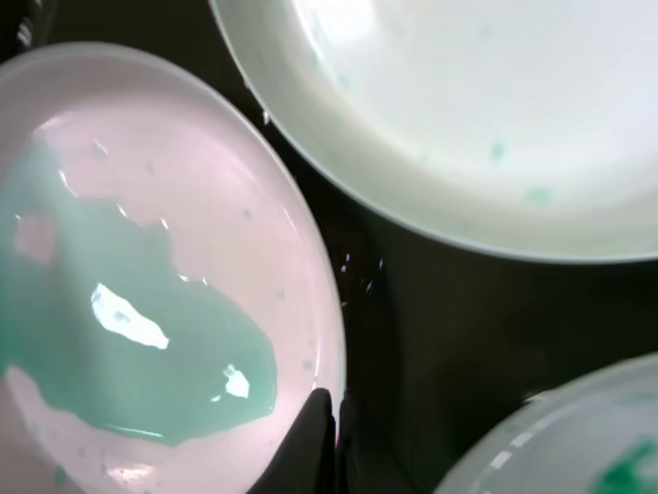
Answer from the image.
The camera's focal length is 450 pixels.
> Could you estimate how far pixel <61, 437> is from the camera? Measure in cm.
17.9
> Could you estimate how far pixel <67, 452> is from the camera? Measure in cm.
17.9
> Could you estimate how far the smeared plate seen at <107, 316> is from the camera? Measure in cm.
16.6
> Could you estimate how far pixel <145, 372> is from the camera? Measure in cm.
16.4
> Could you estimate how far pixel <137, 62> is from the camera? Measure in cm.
15.1
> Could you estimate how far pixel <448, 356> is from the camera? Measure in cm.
13.1
